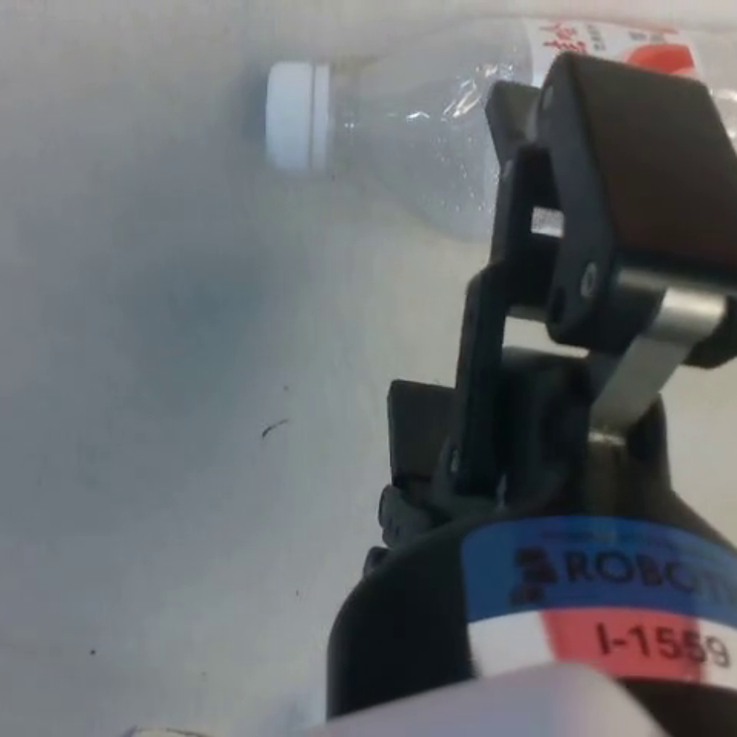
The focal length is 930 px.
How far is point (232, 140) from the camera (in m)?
0.32
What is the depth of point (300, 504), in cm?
45.4
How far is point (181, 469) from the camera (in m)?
0.44
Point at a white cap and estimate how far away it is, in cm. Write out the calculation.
Pixel: (297, 115)
Endpoints: (297, 62), (297, 171)
Apparent size = 171 - 62 = 109 px
True size ≈ 3.1 cm
Depth = focal length · true size / apparent size = 930 · 3.1 / 109 = 26.4 cm
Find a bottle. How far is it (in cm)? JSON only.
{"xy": [398, 115], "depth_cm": 26.8}
